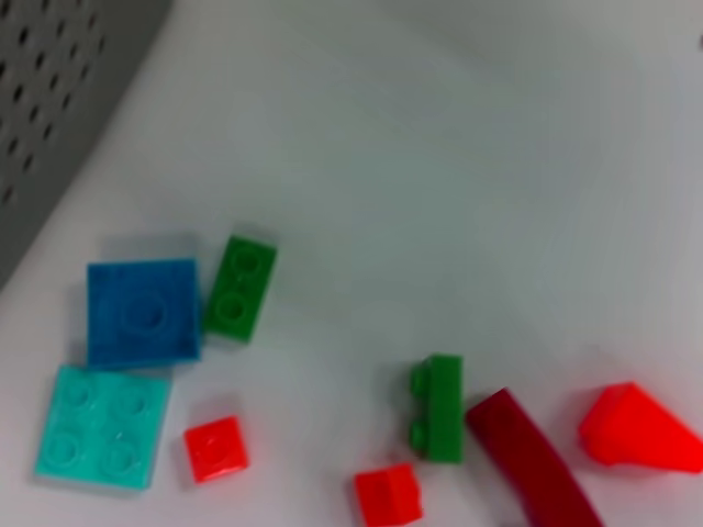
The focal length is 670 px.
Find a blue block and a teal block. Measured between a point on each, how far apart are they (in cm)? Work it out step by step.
Blue block: at (144, 311), depth ≈ 20.0 cm
Teal block: at (102, 426), depth ≈ 19.1 cm
Difference in the image plane ≈ 3.3 cm
Depth difference = 20.0 − 19.1 = 0.9 cm
Total distance = √(difference in the image plane² + depth difference²) = √(3.3² + 0.9²) = 3.4 cm
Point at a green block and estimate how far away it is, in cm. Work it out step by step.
Pixel: (240, 288)
Edges: (223, 337), (255, 240)
Apparent size = √((255 − 223)² + (337 − 240)²) = 102 px
Actual size ≈ 3.2 cm
Depth = focal length × actual size ÷ apparent size = 670 × 3.2 ÷ 102 = 21.0 cm
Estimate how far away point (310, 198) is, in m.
0.22
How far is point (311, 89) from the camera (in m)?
0.23
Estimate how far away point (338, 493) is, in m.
0.20
